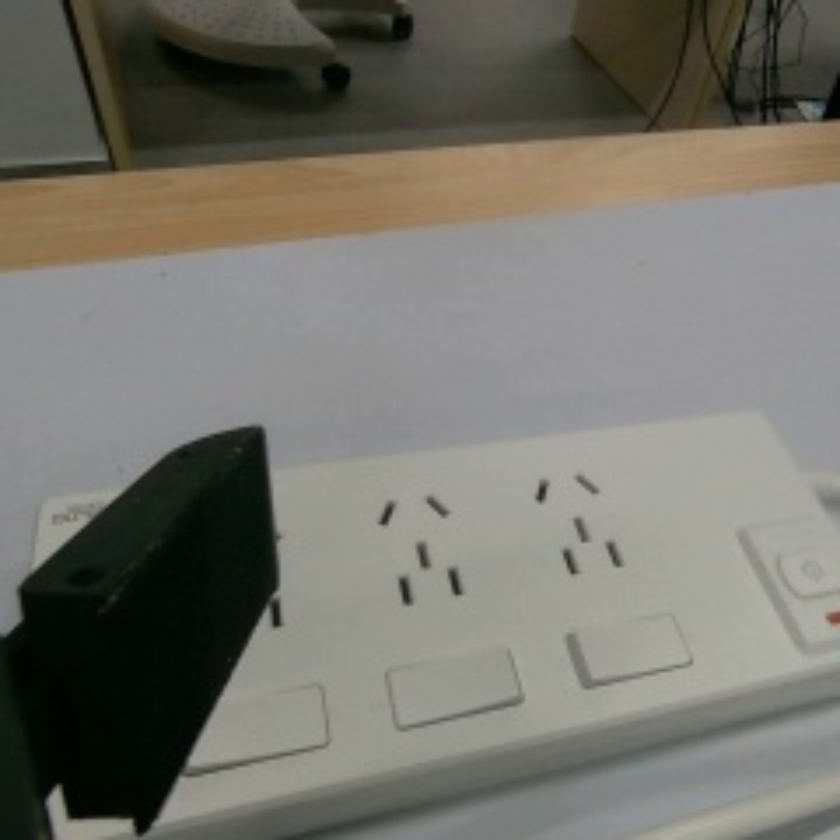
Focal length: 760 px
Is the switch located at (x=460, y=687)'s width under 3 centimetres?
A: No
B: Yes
B
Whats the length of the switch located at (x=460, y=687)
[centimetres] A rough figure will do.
3 centimetres.
